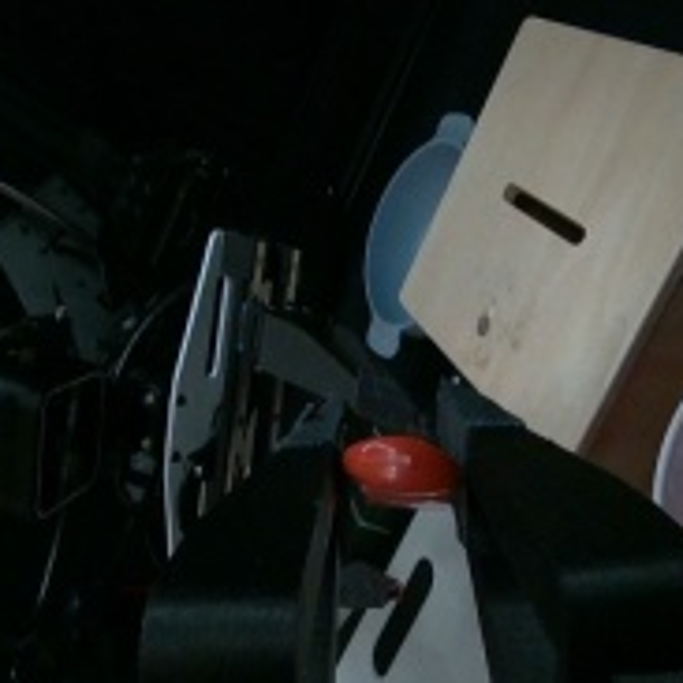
dist the spot at 572,397 to the spot at 669,307 (centimeters): 5
camera-nearest of the spot at 669,307 and the spot at 561,54: spot at 669,307
Euclidean distance the spot at 326,419 to the spot at 569,136 (centimeters): 25
